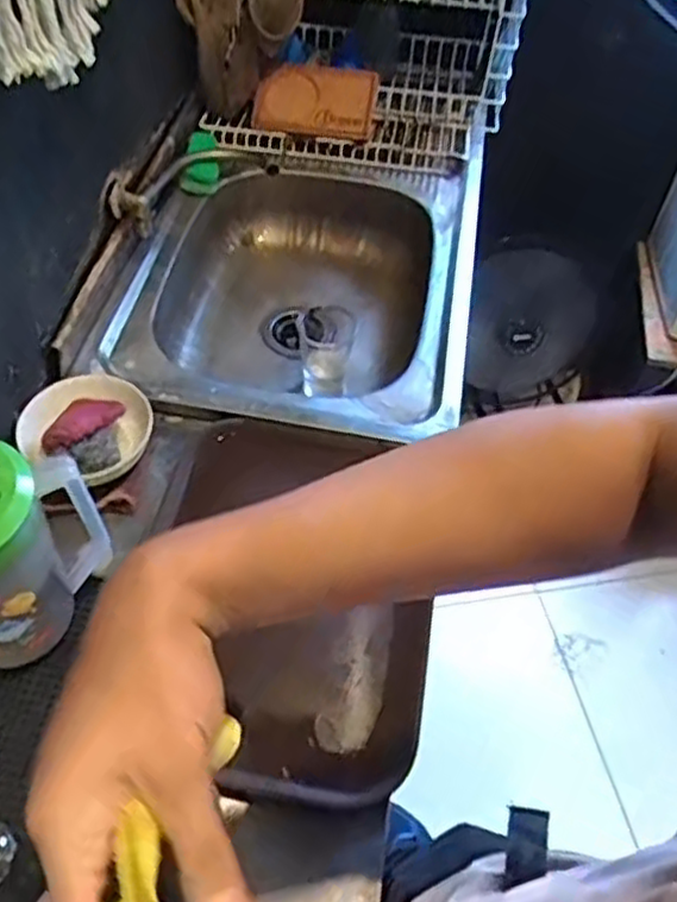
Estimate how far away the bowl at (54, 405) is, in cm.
93.4
